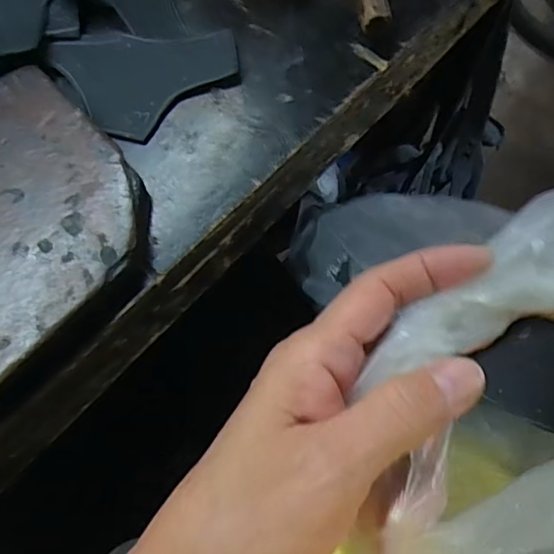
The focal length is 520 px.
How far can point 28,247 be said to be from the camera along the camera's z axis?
0.310 m

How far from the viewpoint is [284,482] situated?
148mm

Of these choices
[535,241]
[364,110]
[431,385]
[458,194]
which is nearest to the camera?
[431,385]

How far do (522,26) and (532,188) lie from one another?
446mm

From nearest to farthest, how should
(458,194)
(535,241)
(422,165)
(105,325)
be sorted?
(535,241)
(105,325)
(422,165)
(458,194)

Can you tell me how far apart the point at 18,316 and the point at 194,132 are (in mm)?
163

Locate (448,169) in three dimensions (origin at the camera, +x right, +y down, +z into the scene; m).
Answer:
(0.274, -0.172, 0.833)

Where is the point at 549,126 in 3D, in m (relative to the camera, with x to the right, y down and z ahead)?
(0.630, -0.348, 1.203)

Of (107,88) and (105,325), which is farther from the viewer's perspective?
(107,88)

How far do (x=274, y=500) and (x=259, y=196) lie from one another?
0.238m

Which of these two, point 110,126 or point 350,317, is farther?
point 110,126

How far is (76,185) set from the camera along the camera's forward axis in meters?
0.322

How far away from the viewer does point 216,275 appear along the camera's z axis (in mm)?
402

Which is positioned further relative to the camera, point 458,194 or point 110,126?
point 458,194

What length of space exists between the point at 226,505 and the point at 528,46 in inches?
54.16

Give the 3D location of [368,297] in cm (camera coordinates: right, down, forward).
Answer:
(3.2, 0.7, 18.2)

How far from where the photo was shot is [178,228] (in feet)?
1.107

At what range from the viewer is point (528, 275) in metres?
0.203

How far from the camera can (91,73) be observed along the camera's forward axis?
366mm

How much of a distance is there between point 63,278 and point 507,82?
122.4 centimetres

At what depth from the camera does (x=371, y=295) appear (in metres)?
0.183

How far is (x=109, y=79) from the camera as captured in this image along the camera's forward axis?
36.5 centimetres

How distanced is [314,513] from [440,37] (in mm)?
405
